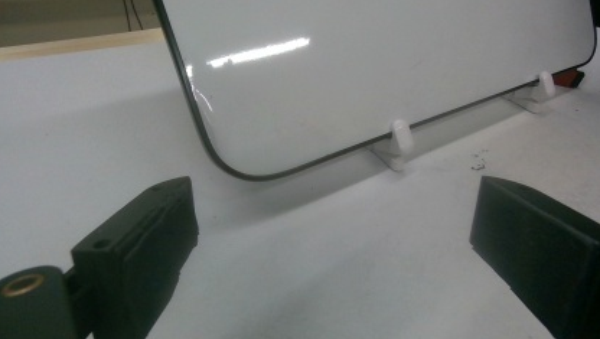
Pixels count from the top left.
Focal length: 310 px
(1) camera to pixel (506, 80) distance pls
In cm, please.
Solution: 25.3 centimeters
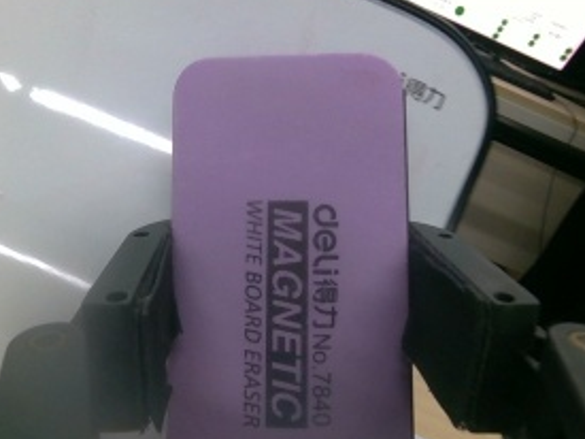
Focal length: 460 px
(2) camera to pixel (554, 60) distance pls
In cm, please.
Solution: 154.5 centimeters
